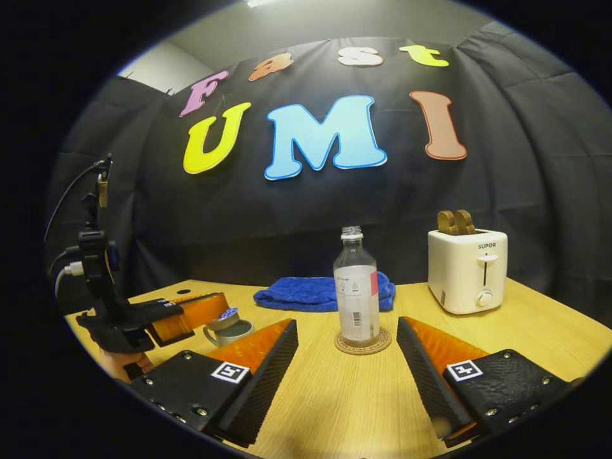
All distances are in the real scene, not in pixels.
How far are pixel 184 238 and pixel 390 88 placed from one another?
963mm

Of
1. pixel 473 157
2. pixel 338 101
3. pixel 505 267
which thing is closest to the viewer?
pixel 505 267

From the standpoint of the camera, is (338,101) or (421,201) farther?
(338,101)

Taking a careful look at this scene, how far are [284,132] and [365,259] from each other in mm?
528

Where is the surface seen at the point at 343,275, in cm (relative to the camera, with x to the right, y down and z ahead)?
(4.4, 6.2, 23.4)

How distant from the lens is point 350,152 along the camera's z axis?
507mm

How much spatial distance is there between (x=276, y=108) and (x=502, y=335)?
2.879 feet

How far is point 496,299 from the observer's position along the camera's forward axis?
201mm

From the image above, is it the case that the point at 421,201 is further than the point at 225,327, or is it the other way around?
the point at 421,201

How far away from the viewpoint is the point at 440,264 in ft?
0.993

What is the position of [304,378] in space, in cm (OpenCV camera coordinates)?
(-1.4, 20.3, 18.3)

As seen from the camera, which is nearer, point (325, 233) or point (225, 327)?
point (225, 327)

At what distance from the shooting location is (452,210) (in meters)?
0.432

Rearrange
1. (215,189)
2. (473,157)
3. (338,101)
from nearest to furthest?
(473,157), (338,101), (215,189)

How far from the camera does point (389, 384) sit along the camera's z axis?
0.144 m

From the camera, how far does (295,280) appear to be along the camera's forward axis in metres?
0.538

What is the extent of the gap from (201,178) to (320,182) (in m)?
0.457

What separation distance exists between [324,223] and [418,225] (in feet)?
0.816

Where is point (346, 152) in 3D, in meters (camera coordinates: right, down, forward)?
(0.102, -0.242, 0.511)

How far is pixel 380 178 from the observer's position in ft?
1.595

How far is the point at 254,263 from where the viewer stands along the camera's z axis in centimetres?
61.0

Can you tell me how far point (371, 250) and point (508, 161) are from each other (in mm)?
551

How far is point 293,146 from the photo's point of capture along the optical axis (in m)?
0.555
